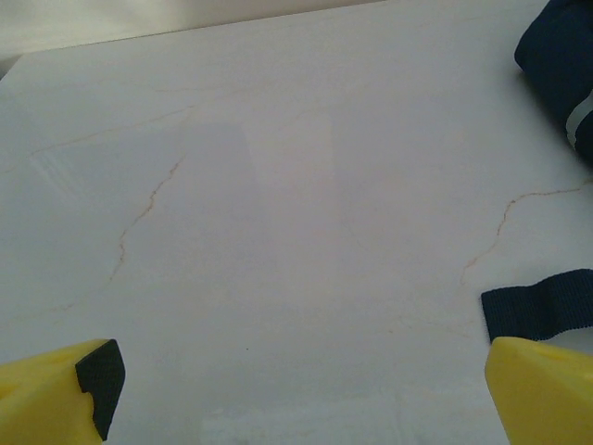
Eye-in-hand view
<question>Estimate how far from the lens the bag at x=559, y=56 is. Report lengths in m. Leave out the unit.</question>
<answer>0.22</answer>
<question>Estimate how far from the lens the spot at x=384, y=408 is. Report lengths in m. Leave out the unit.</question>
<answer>0.14</answer>
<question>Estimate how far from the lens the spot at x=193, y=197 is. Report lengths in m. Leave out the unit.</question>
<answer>0.23</answer>
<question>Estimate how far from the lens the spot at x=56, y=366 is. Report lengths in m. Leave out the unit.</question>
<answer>0.08</answer>
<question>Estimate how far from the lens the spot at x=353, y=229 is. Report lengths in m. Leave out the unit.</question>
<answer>0.20</answer>
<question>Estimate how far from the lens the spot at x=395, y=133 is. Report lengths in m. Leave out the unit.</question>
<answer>0.24</answer>
